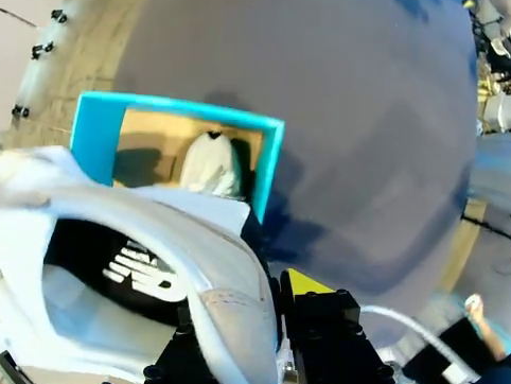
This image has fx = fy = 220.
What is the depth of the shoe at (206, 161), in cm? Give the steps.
Actual span ≈ 8.7 cm
Opposite edges: (185, 158), (240, 167)
Span in the image = sqrt((240 - 185)^2 + (167 - 158)^2) = 56 px
Distance = focal length * actual span / span in the image = 220 * 8.7 / 56 = 34.2 cm
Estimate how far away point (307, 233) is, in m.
0.45
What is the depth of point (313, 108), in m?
0.40
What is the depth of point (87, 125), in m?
0.25
